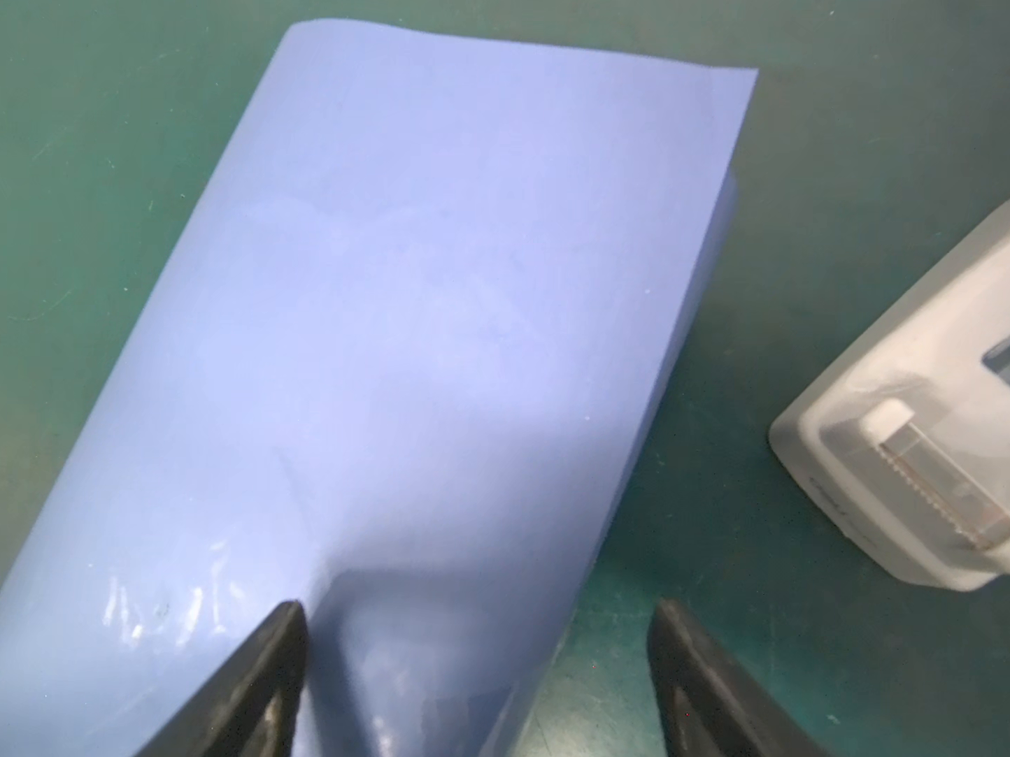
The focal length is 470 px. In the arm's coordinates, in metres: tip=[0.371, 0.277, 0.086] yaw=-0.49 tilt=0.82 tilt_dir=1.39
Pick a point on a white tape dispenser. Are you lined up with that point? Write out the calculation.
White tape dispenser: at (974, 426)
Going straight down, the gripper lands at: (464, 624)
Gap right in the image ~ 0.107 m
Gap up in the image ~ 0.035 m
Image right, in the arm's axes = (cos(yaw), sin(yaw)) = (cos(-0.49), sin(-0.49)) = (0.882, -0.471)
Image up, in the arm's axes = (-sin(yaw), cos(yaw)) = (0.471, 0.882)
Move = gap right * image right + gap up * image up = 0.107 * (0.882, -0.471) + 0.035 * (0.471, 0.882) = (0.111, -0.020) m
New position = tip + move = (0.371, 0.277) + (0.111, -0.020) = (0.482, 0.257) m
Distance to move = sqrt(0.111**2 + (-0.020)**2) = 0.113 m
Lined up (within 0.02 m)? 0.113 >= 0.02, so no
